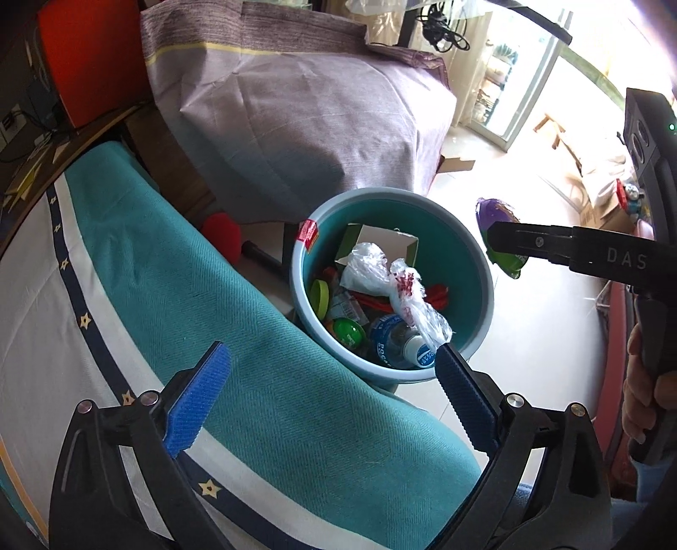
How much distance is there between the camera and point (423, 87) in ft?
1.333

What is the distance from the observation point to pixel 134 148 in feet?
1.172

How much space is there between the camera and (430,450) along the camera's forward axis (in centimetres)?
15.2

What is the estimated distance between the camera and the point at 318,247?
0.322 metres

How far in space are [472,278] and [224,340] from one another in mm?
284

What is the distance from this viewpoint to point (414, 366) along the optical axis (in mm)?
250

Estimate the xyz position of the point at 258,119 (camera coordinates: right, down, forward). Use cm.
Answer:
(-10.4, -22.1, 31.5)

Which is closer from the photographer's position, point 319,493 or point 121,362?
point 319,493

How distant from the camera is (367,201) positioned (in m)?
0.318

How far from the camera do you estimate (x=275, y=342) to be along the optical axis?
17.1 centimetres

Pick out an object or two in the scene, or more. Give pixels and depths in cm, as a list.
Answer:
- crumpled plastic bag (394, 287): 26.5 cm
- teal cloth (203, 287): 18.3 cm
- open carton (376, 240): 31.7 cm
- bin (482, 270): 27.8 cm
- green capsule (349, 332): 30.8 cm
- red label (308, 233): 27.5 cm

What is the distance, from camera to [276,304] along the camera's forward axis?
2.223 feet

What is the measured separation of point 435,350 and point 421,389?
46.3cm

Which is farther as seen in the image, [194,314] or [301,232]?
[301,232]

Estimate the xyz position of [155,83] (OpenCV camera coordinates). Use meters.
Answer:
(-0.292, -0.318, 0.268)

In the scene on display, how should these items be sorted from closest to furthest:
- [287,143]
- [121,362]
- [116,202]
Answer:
[121,362] → [116,202] → [287,143]

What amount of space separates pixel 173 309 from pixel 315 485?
163 millimetres

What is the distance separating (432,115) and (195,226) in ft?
2.037
